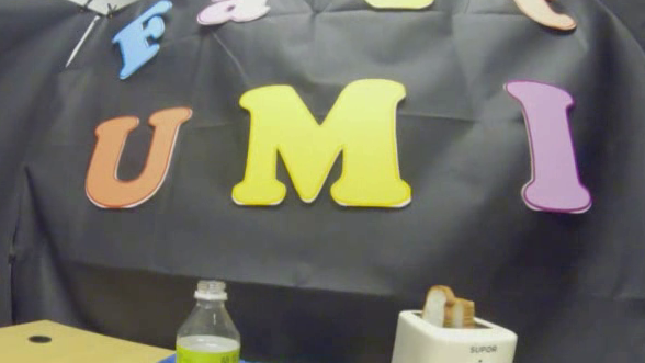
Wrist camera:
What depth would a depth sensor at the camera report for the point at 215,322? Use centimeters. 28.6 centimeters
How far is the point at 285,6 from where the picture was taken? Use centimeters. 99.1 centimeters
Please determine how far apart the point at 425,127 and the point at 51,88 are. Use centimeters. 138.8 centimeters
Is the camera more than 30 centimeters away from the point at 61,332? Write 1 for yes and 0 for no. 1
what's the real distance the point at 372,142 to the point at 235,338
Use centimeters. 52.5 centimeters
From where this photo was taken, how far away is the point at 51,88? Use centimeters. 110.0 centimeters
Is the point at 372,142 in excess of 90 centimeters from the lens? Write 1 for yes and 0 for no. 0
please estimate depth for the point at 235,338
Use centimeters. 29.0 centimeters
